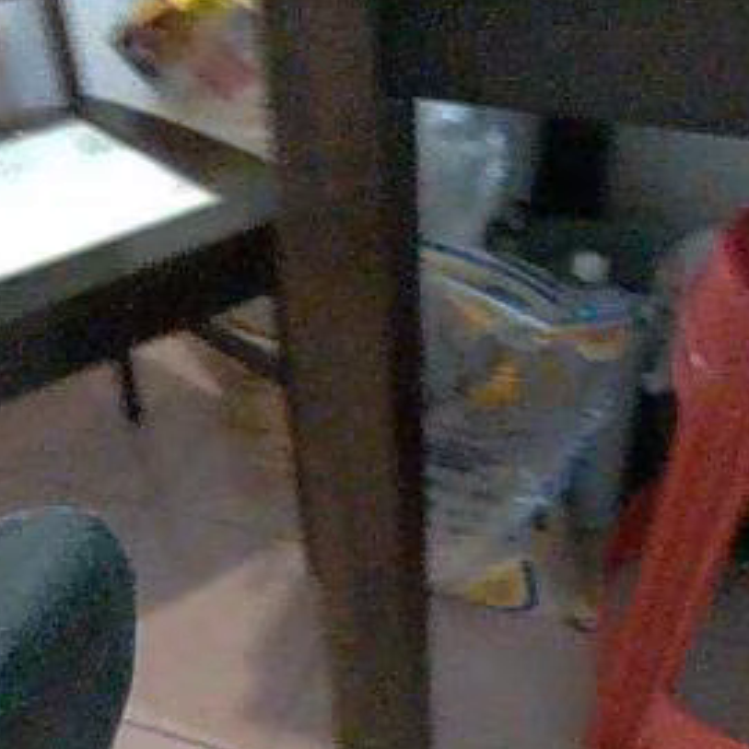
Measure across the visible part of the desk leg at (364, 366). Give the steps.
True span ≈ 8.2 cm
Edge pixels: (288, 371), (421, 363)
Span in pixels = √((421 - 288)² + (371 - 363)²) = 133 px
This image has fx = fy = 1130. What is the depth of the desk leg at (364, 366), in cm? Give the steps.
Depth = focal length · true span / span in pixels = 1130 · 8.2 / 133 = 69.7 cm
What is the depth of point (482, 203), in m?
1.08
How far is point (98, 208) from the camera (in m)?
0.91
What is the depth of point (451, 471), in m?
1.09
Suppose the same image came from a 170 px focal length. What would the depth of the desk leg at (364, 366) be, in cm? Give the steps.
Depth = focal length · true span / span in pixels = 170 · 8.2 / 133 = 10.5 cm
